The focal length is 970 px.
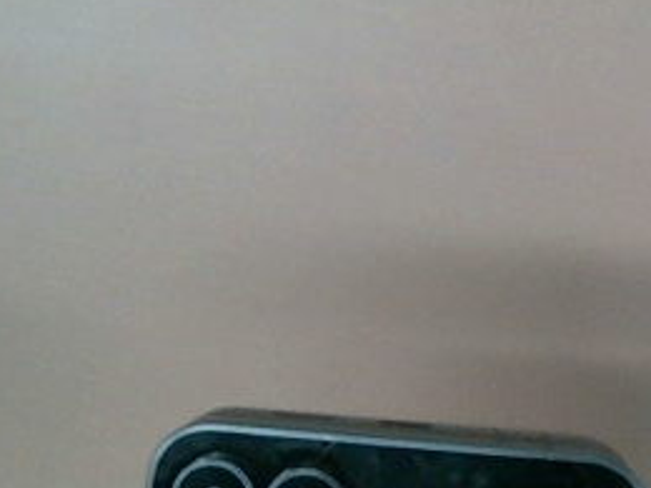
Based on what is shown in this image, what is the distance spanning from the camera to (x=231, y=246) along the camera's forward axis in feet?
1.151

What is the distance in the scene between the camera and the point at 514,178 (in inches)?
13.27

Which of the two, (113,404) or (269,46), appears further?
(113,404)

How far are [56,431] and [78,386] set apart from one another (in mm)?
19

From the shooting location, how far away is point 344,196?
344mm

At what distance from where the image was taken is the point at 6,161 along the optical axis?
1.159ft

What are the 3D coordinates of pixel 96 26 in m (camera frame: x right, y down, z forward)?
(-0.077, -0.074, 0.343)

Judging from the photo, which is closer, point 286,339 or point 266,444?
point 266,444

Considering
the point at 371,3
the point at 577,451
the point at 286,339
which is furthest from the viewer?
the point at 286,339

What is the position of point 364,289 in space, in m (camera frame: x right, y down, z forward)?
(0.015, 0.016, 0.349)

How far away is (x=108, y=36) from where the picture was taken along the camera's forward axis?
1.125 feet

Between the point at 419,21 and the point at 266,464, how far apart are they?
0.224 metres

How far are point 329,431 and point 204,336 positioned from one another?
22.1 centimetres

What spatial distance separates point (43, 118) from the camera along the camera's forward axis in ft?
1.147

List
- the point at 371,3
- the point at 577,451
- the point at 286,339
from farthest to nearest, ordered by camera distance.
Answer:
the point at 286,339
the point at 371,3
the point at 577,451

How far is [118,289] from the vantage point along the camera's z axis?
357 millimetres

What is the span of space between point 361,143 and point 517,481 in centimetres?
21.6

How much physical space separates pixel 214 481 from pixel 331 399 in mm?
217

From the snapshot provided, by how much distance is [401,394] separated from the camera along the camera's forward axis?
35.3cm

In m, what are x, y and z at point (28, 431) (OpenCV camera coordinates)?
(-0.106, 0.068, 0.368)

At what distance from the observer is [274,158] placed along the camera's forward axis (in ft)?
1.130

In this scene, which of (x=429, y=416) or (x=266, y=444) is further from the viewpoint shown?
(x=429, y=416)
